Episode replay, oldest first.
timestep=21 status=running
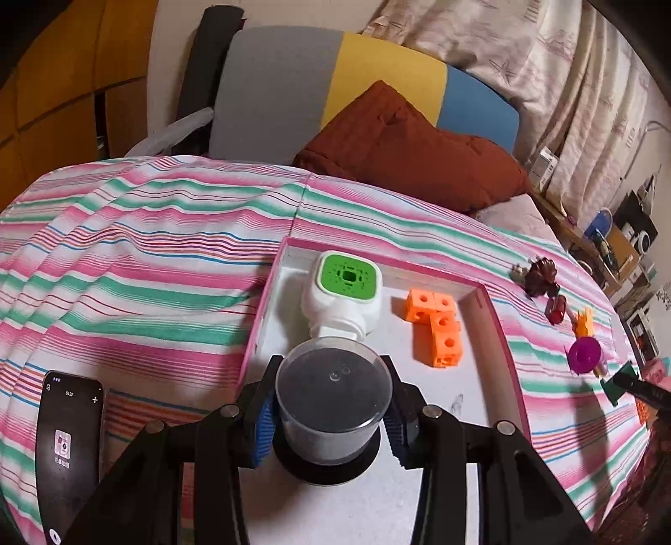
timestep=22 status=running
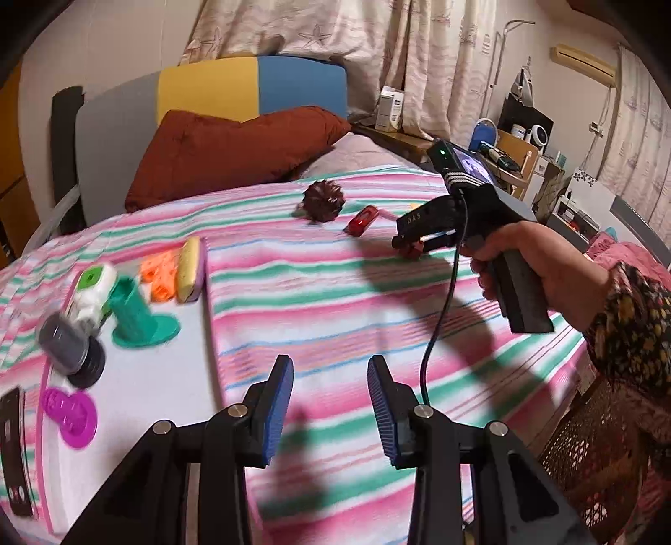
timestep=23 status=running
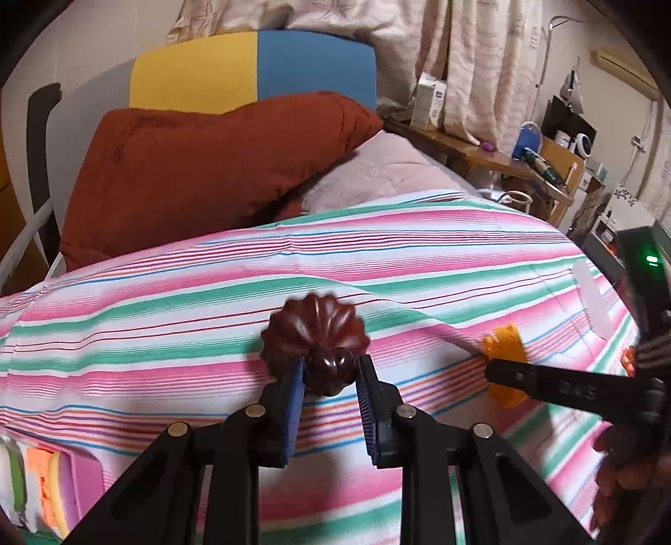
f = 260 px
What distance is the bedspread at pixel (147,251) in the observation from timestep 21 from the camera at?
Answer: Roughly 19.1 centimeters.
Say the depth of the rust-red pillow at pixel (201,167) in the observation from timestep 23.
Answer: Approximately 27.2 centimeters.
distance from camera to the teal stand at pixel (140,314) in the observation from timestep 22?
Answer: The camera is 17.0 centimeters from the teal stand at pixel (140,314) in the observation from timestep 22.
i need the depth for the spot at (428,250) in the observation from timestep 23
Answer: Roughly 27.9 centimeters from the viewpoint.
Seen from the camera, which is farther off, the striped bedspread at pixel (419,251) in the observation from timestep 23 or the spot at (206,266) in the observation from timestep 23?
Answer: Probably the striped bedspread at pixel (419,251) in the observation from timestep 23.
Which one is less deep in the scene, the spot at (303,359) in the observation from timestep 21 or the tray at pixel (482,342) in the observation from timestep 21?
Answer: The spot at (303,359) in the observation from timestep 21 is closest.
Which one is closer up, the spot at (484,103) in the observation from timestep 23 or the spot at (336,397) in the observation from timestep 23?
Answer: The spot at (336,397) in the observation from timestep 23 is in front.
